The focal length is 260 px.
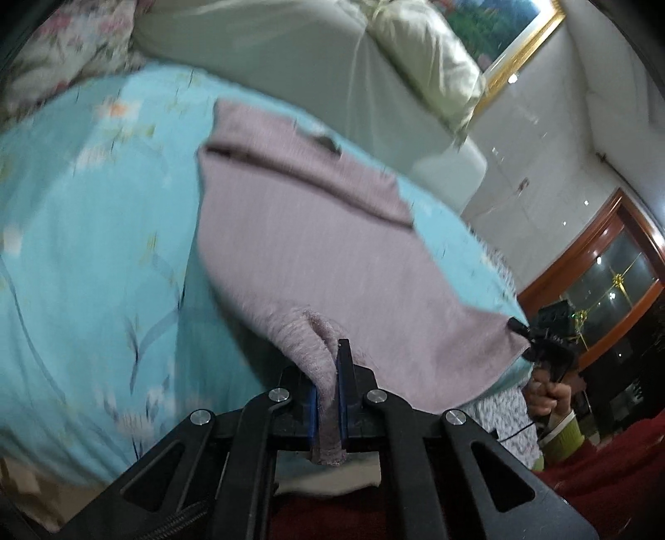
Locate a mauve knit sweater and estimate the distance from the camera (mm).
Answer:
(308, 233), 323 mm

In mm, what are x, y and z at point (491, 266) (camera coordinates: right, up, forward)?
(671, 55, 893)

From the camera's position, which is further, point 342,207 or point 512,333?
point 342,207

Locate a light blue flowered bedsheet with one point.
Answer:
[96,233]

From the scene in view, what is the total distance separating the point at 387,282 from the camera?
36.1 cm

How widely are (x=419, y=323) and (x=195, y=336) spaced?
0.277 metres

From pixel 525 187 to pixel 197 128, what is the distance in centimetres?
184.1

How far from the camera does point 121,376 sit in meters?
0.104

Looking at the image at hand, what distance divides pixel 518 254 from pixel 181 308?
232.4cm

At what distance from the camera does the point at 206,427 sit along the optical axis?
0.063m

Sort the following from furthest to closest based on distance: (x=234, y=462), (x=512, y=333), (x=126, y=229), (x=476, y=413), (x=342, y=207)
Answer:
(x=476, y=413) > (x=342, y=207) > (x=512, y=333) > (x=126, y=229) > (x=234, y=462)

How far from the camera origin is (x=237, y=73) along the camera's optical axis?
45.8 centimetres

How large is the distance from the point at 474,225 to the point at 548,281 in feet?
3.656

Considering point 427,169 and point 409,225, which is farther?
point 427,169

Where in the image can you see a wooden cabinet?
(603,287)

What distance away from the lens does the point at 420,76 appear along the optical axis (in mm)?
564

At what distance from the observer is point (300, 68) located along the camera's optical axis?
1.553 feet

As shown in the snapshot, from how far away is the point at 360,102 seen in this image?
591 mm

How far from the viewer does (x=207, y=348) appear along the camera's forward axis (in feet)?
0.504

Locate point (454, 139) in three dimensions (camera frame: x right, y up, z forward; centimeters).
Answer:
(50.2, 55.4, 81.5)
